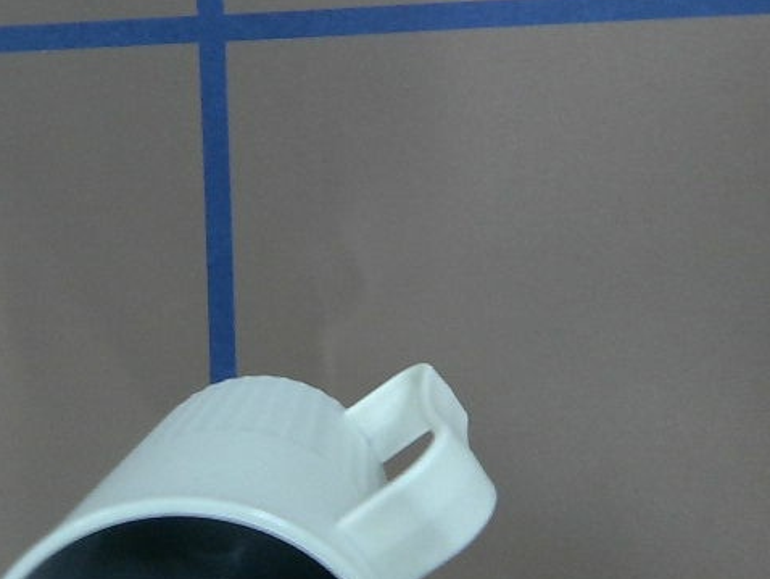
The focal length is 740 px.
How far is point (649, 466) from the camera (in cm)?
27.0
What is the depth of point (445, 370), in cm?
27.4
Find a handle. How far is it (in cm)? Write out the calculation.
Pixel: (426, 515)
Edges: (340, 524), (466, 436)
Span in pixels = √((466 - 340)² + (524 - 436)²) = 154 px
Real span ≈ 3.1 cm
Depth = focal length × real span / span in pixels = 740 × 3.1 / 154 = 14.9 cm
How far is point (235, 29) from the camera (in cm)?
27.5
